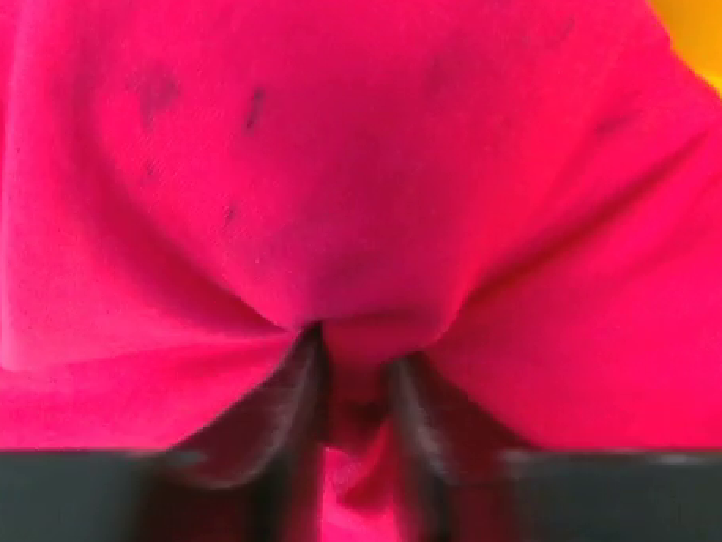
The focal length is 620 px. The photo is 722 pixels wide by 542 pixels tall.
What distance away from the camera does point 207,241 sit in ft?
0.388

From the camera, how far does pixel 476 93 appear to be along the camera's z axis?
0.350ft

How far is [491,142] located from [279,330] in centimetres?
5.4

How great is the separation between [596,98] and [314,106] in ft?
0.166

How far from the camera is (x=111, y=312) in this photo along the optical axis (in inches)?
5.02

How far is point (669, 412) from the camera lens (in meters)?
0.129

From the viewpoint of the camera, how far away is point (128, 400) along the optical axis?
142 mm

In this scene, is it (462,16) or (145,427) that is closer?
(462,16)

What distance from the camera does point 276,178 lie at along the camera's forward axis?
113 millimetres

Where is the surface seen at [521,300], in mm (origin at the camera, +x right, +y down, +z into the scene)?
(32, 6, 122)

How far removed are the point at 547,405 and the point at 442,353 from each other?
0.024 m

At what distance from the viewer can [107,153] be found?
11.7 cm

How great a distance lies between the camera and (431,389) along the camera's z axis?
0.330ft

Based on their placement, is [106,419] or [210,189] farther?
[106,419]

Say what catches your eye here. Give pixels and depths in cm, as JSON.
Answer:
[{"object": "crimson t-shirt", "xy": [336, 109], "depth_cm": 10.9}]

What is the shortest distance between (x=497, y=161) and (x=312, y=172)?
0.109ft

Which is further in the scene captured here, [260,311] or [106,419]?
[106,419]

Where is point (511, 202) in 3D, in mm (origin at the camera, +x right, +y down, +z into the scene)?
(27, -12, 111)
